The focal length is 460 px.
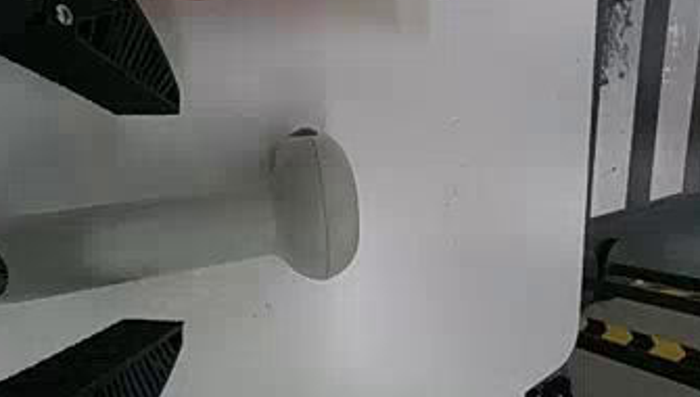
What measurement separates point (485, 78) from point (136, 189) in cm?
26.5

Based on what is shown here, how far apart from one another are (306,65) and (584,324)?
2.252 m

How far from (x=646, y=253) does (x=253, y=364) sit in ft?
10.050

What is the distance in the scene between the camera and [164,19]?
20.5 cm

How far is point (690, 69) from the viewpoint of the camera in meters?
2.779

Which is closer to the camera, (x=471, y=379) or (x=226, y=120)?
(x=226, y=120)

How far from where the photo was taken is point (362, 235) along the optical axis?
0.293 metres

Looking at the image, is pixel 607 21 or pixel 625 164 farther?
pixel 625 164

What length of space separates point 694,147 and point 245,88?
11.911ft

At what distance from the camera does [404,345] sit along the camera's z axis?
1.080 feet

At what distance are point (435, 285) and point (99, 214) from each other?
0.792 feet

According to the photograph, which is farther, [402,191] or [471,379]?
[471,379]

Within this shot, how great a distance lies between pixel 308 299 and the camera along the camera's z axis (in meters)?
0.272

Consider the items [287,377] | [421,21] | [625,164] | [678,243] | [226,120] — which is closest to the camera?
[226,120]

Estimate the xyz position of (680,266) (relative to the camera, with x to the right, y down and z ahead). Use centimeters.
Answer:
(227.3, 47.0, 312.9)

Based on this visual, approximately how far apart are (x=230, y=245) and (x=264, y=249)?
1.6cm

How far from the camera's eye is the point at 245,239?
7.74 inches

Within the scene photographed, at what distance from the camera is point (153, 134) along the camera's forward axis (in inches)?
8.18

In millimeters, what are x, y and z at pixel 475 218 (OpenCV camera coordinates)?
(100, 16, 364)

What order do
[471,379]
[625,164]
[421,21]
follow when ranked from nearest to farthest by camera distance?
[421,21] < [471,379] < [625,164]

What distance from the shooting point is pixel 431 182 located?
32.8cm

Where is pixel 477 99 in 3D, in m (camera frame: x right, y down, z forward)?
(0.097, -0.075, 0.350)

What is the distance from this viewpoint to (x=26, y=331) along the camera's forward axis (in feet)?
0.601
